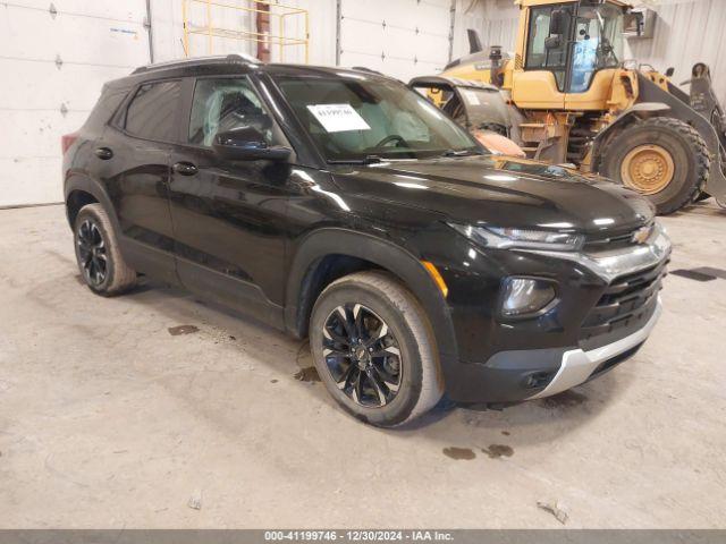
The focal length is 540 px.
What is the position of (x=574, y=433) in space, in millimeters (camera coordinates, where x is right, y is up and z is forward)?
(913, -697, 2322)

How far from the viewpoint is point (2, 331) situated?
10.6 ft

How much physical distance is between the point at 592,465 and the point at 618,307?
0.63 meters

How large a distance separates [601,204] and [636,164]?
18.6ft

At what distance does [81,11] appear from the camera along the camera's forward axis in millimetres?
7555

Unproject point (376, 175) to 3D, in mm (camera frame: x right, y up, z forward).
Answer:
(55, 409, 2268)

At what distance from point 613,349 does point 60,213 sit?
700cm

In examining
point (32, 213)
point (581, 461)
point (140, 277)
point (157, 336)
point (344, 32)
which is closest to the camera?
point (581, 461)

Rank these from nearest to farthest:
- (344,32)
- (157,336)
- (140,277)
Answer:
(157,336), (140,277), (344,32)

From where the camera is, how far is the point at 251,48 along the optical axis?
31.4ft

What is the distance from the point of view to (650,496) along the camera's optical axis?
194 centimetres

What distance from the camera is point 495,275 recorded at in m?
1.85

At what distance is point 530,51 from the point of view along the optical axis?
7.77 metres

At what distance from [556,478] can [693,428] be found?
2.62 ft

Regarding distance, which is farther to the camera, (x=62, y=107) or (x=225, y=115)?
(x=62, y=107)

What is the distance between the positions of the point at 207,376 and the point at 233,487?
89 centimetres

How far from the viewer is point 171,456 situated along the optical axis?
6.93ft

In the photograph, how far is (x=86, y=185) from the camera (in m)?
3.62

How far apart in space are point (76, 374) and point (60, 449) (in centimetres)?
66

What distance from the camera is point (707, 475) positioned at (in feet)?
6.76

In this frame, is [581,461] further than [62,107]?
No

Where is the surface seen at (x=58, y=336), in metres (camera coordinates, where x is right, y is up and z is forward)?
(-1.80, -0.38, 3.18)

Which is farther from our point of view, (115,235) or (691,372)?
(115,235)
